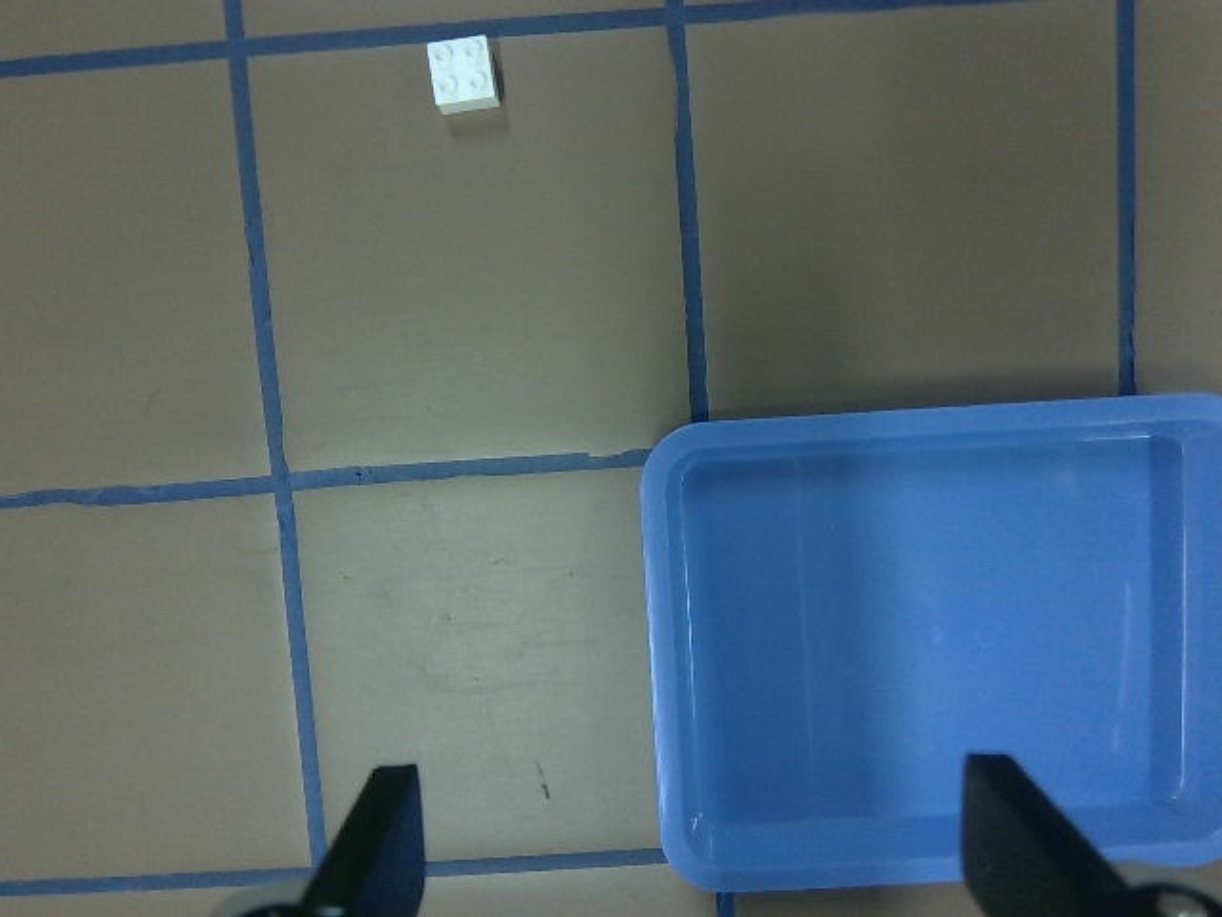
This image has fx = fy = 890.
The physical width of the white block at pixel (461, 65) comes out to 3.3 centimeters.
From the viewpoint of this photo, the tray at pixel (892, 593) is 50.7 centimeters away.
The white block at pixel (461, 65) and the tray at pixel (892, 593) sit about 37.3 centimeters from each other.
The camera's distance to the white block at pixel (461, 65) comes out to 46.4 centimeters.
